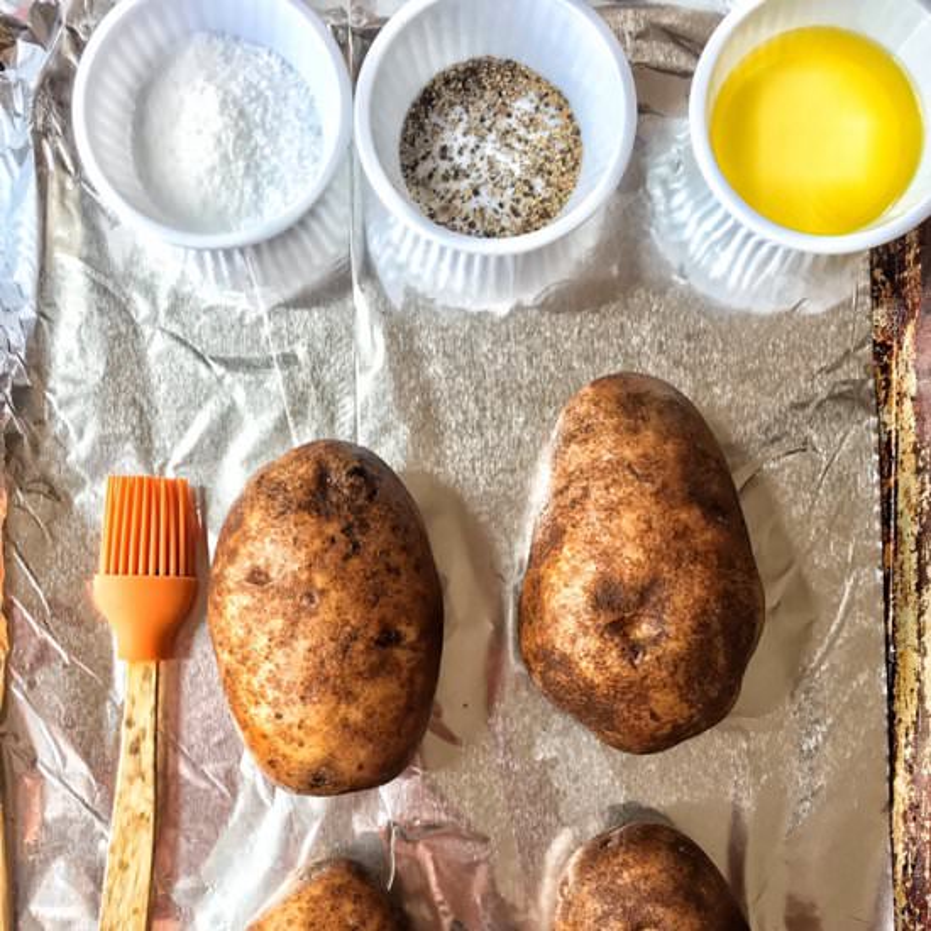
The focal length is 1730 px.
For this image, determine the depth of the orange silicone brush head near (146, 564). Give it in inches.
20.5in from the camera.
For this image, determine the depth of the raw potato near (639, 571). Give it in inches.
18.8in from the camera.
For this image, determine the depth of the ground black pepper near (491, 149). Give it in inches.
20.9in from the camera.
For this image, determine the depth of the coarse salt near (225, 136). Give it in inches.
20.6in from the camera.
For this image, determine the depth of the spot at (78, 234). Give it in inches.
21.4in from the camera.
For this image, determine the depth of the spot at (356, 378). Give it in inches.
21.2in from the camera.
